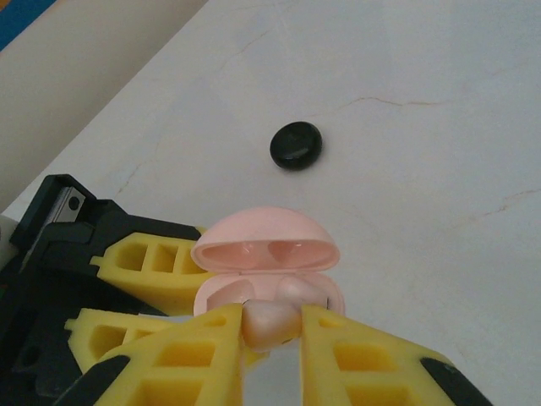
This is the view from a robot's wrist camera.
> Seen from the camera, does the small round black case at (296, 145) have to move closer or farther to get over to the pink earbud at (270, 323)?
closer
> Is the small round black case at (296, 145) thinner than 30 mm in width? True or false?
false
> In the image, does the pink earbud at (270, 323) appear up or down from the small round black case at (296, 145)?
down
